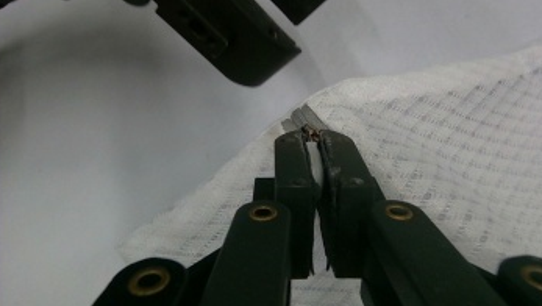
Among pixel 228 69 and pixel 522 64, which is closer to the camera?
pixel 228 69

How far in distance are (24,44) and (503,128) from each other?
28.2 cm

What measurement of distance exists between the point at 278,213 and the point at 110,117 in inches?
5.82

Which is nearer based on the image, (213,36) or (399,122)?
(213,36)

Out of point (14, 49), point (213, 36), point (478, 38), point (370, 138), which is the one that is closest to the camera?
point (213, 36)

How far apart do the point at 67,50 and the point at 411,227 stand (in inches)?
9.14

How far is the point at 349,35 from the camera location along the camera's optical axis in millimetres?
174

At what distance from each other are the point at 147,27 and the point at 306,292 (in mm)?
180

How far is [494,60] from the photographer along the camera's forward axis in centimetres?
14.6

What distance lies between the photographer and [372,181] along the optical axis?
0.076 m

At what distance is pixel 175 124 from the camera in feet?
0.570

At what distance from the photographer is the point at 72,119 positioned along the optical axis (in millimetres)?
192

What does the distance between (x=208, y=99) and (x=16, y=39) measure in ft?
0.520

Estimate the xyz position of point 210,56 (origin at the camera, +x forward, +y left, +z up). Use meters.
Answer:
(0.107, 0.019, 0.030)

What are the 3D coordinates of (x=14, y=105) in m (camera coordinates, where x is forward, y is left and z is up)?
(0.209, 0.151, 0.028)

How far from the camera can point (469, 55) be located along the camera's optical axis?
0.151 meters

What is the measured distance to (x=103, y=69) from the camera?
20.4 cm

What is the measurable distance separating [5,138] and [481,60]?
0.826 feet

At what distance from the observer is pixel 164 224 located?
15.0cm

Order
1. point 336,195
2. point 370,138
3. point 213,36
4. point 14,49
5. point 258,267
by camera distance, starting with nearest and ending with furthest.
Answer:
point 258,267
point 336,195
point 213,36
point 370,138
point 14,49

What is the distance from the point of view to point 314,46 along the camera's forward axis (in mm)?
176

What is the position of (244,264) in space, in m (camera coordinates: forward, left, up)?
(0.057, 0.004, -0.019)

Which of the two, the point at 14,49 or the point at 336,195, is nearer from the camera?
the point at 336,195
